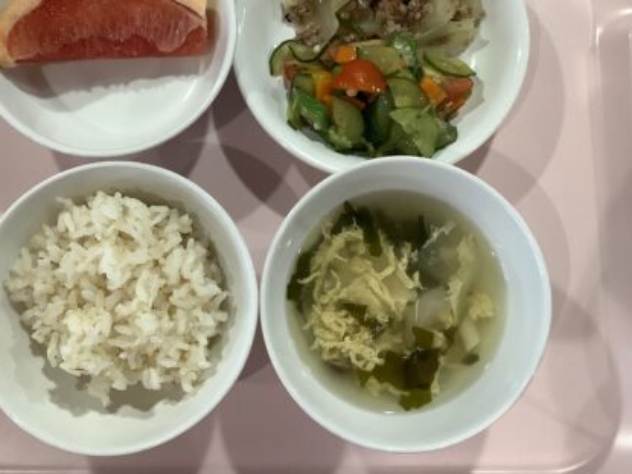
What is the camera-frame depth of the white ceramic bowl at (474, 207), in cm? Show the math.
Edge pixels: (406, 156), (406, 452)
Physical size parallel to the image plane ≈ 13.8 cm
Apparent size = 452 - 156 = 296 px
Focal length ≈ 680 px
Distance from the camera = focal length * physical size / apparent size = 680 * 13.8 / 296 = 31.7 cm
